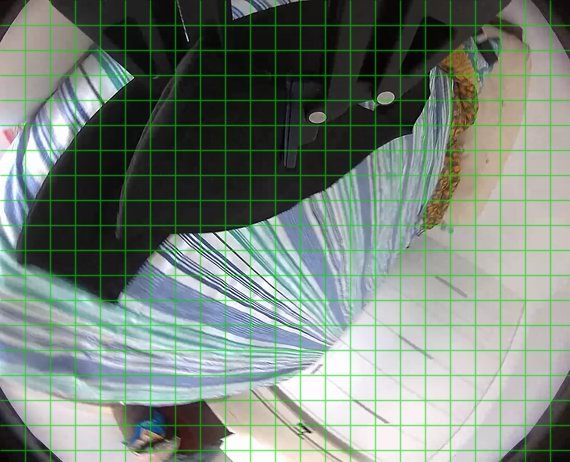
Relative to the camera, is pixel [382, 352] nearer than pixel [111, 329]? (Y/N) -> N
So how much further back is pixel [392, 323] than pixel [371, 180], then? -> 53.8 inches
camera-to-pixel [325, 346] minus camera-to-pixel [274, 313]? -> 31.4 inches
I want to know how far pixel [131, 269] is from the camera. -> 6.9 inches
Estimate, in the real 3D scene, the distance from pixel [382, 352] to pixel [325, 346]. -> 39.9 inches
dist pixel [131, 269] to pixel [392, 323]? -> 93.3 inches
